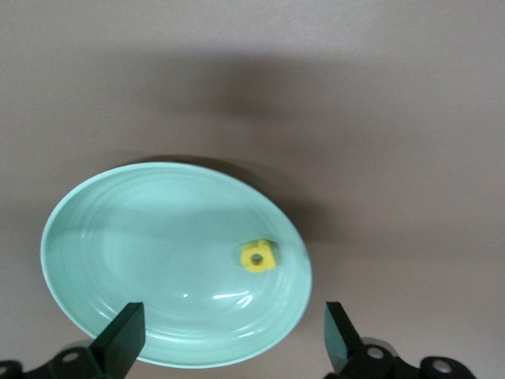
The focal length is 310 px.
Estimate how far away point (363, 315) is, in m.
0.28
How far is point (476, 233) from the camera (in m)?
0.23
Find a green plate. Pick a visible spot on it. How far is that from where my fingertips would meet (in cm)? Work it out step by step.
Where the fingertips would meet: pixel (235, 308), depth ≈ 16.4 cm
Green plate: pixel (119, 236), depth ≈ 23.3 cm
Forward = object depth − fingertip depth = 23.3 − 16.4 = 6.9 cm
Right of the fingertips ≈ -9.3 cm
Down from the fingertips ≈ -2.9 cm
Distance = √(forward² + right² + down²) = √(6.9² + (-9.3)² + (-2.9)²) = 11.9 cm
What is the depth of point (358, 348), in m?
0.11
